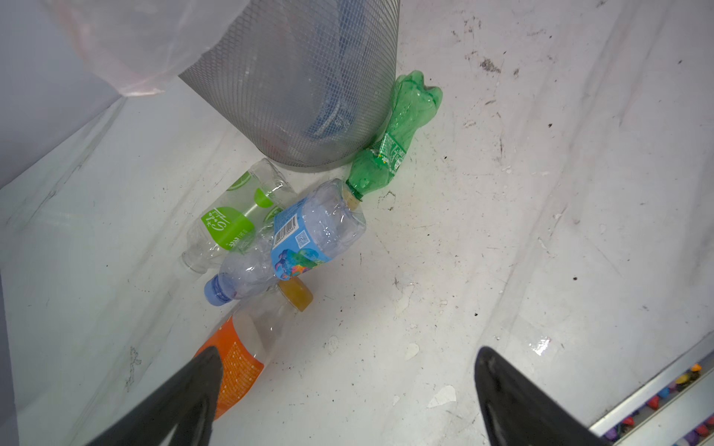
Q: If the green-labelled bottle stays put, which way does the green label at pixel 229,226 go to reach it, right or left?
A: right
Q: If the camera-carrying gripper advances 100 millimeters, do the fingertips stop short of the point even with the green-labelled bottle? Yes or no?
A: yes
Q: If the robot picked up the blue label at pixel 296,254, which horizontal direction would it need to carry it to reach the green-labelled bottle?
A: right
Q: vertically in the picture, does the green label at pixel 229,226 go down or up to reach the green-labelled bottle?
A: up
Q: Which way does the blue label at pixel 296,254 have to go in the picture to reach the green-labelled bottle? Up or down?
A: up
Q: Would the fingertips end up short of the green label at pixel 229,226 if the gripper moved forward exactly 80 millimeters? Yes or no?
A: yes
